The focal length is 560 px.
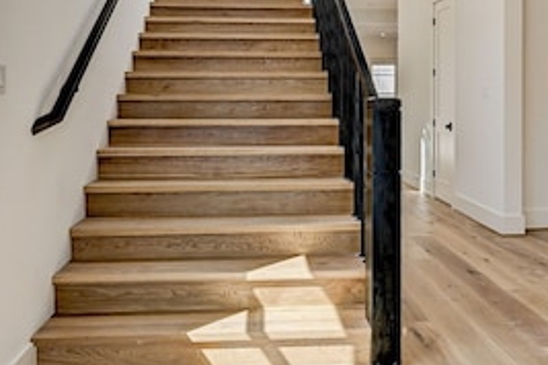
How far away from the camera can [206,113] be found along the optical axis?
11.7 ft

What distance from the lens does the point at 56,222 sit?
2452 millimetres

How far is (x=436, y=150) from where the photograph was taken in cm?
618

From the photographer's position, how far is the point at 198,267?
257 cm

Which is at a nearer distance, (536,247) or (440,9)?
(536,247)

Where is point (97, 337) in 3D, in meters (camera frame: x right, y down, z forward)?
(-0.67, 0.57, 2.24)

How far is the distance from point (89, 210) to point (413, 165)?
17.4ft

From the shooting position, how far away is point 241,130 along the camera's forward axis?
132 inches

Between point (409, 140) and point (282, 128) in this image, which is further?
point (409, 140)

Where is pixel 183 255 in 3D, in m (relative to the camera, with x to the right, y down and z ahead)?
(-0.42, 0.32, 2.67)

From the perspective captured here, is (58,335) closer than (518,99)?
Yes

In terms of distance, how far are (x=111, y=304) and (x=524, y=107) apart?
3668 millimetres

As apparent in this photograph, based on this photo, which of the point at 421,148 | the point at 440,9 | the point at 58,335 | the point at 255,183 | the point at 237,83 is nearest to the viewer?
the point at 58,335

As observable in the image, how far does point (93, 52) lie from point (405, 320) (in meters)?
1.99

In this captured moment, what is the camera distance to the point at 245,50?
4117 mm

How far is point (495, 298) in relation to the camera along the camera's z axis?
10.2 feet

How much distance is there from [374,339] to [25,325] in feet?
4.31

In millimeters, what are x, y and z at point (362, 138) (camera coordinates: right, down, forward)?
(420, -222, 2620)

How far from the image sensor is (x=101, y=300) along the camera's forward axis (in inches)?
95.3

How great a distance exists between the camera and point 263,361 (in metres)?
2.30

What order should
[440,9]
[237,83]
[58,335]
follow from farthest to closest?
[440,9] > [237,83] > [58,335]

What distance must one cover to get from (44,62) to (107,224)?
2.83 feet

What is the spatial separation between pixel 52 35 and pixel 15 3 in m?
0.38
